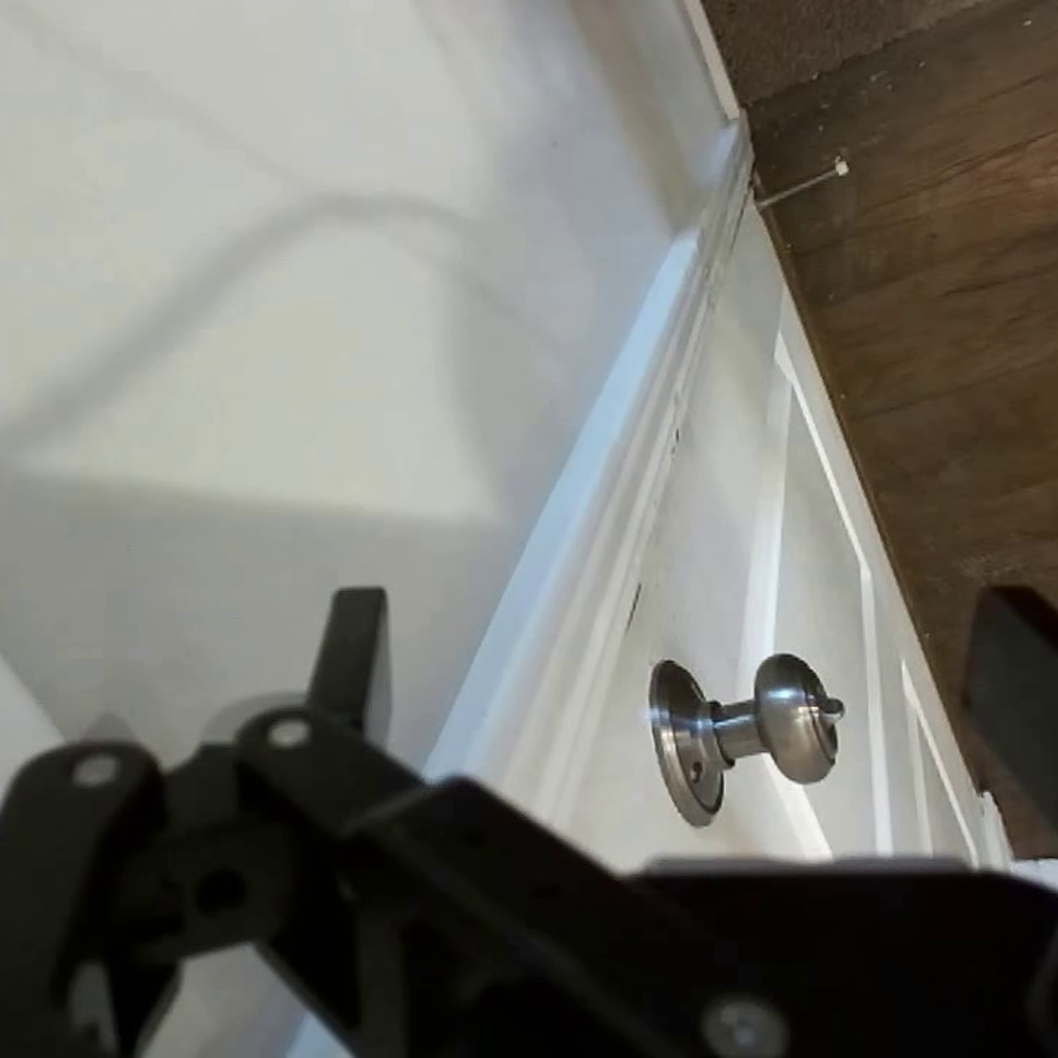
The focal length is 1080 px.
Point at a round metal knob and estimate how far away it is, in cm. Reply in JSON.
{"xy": [782, 725], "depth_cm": 41.9}
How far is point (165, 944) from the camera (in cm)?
11.2
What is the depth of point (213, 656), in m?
0.204
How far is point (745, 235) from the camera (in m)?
1.073
